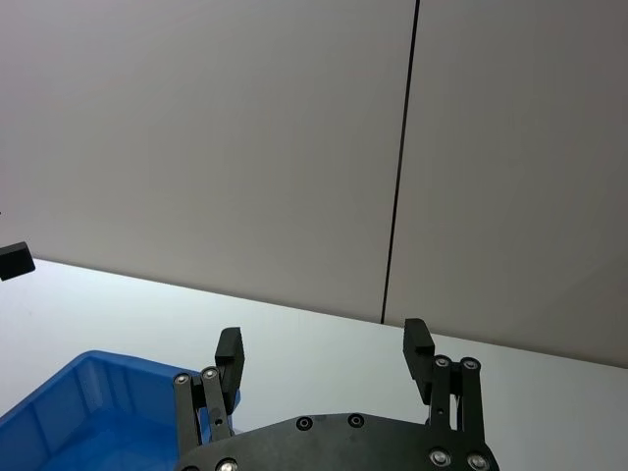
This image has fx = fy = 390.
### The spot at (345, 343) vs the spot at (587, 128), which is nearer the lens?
the spot at (587, 128)

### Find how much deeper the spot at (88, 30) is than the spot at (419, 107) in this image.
9.1 cm

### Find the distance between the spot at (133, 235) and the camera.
66.6 cm

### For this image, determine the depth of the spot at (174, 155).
58.4 cm

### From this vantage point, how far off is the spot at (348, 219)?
53.7 cm

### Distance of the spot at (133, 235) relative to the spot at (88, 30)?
31.5 cm

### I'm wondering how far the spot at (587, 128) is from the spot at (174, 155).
53.2 cm

